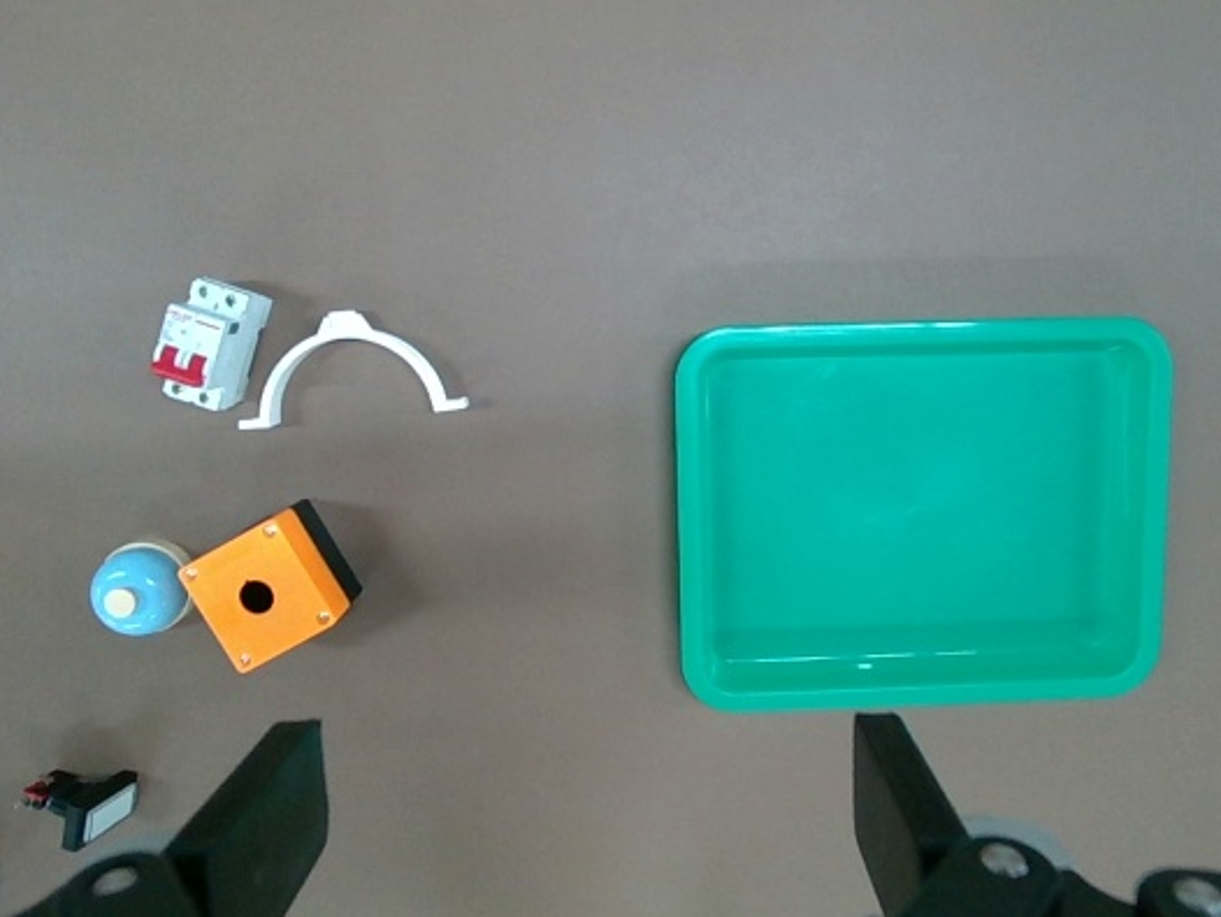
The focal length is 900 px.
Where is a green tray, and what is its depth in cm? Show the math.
Pixel: (925, 504)
Edge pixels: (678, 520), (1163, 508)
Size in pixels = √((1163 − 678)² + (520 − 508)²) = 485 px
True size ≈ 33.1 cm
Distance = focal length × true size / size in pixels = 900 × 33.1 / 485 = 61.4 cm
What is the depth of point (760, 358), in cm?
61.1
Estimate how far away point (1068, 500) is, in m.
0.629
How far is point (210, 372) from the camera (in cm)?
54.4
